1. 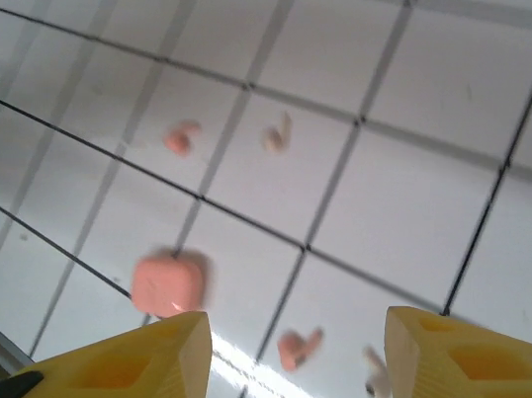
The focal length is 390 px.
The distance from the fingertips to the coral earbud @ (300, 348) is 19.4 cm.
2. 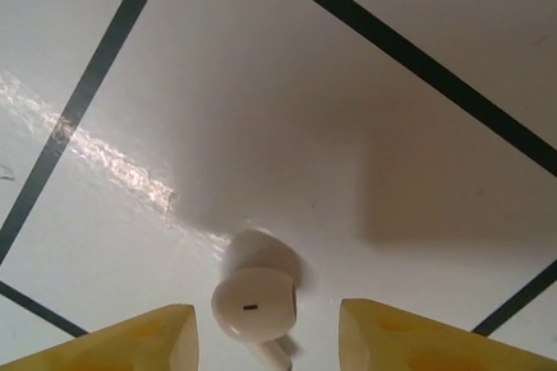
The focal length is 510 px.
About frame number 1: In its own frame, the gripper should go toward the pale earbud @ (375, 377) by 5.4 cm to the right and 15.0 cm down.
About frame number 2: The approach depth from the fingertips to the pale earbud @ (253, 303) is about 0.5 cm.
